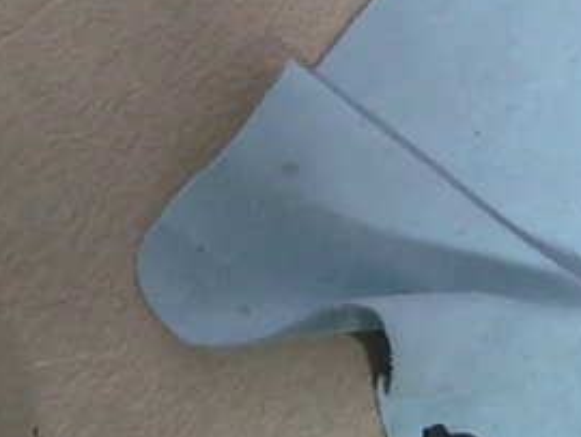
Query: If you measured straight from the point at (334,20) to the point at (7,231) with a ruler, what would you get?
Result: 5.3 centimetres
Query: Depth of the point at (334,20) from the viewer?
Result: 11.8 centimetres
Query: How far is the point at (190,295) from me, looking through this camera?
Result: 11.1 centimetres
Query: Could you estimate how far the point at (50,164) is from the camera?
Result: 10.1 centimetres
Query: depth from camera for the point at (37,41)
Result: 9.9 centimetres
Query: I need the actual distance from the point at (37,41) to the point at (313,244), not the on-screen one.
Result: 4.5 centimetres
